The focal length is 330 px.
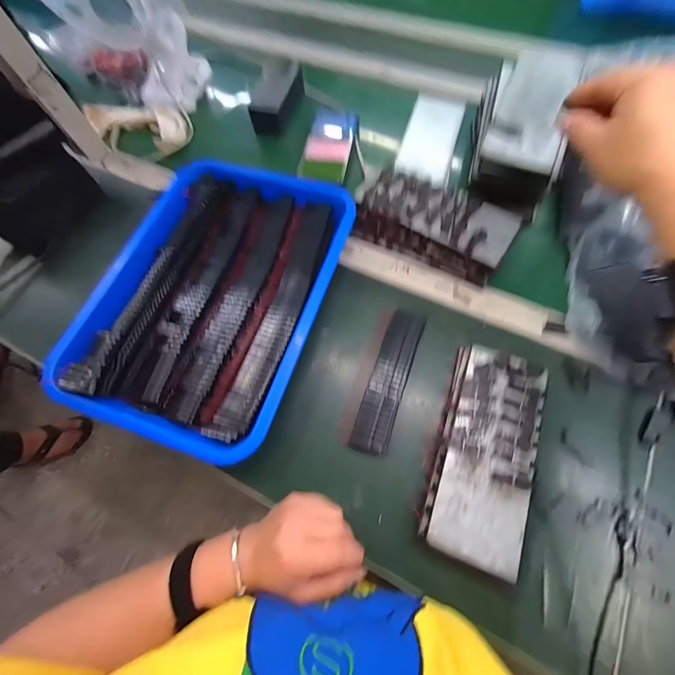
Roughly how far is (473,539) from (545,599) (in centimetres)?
8.8

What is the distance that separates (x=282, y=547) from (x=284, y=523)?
22 millimetres

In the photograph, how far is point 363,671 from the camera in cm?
22.7

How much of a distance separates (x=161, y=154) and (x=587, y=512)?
75.3cm

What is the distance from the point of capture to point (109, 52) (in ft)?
1.91

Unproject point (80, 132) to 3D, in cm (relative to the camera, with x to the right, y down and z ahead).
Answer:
(-40.1, -32.0, 52.3)

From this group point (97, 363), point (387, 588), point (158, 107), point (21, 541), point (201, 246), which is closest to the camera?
point (387, 588)

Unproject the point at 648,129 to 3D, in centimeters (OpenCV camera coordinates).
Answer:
(20.5, -13.7, 22.0)

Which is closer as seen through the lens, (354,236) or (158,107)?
(354,236)

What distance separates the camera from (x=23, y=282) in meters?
0.50

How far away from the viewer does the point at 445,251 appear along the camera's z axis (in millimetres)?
418

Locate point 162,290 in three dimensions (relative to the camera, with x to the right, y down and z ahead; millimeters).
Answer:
(-219, -59, 418)

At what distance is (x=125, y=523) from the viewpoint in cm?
121.6

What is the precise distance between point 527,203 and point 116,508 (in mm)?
1538

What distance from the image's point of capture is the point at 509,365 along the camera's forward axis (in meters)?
0.35

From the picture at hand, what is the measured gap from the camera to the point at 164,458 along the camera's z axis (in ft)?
4.21

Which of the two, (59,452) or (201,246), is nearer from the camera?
(201,246)

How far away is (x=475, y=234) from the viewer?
40.3 centimetres

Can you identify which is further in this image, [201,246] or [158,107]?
[158,107]

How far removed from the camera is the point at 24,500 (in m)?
1.16

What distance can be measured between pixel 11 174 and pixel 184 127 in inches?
10.46

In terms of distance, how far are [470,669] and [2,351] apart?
1738 mm

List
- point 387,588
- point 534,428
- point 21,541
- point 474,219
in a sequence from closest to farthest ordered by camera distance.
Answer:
1. point 387,588
2. point 534,428
3. point 474,219
4. point 21,541
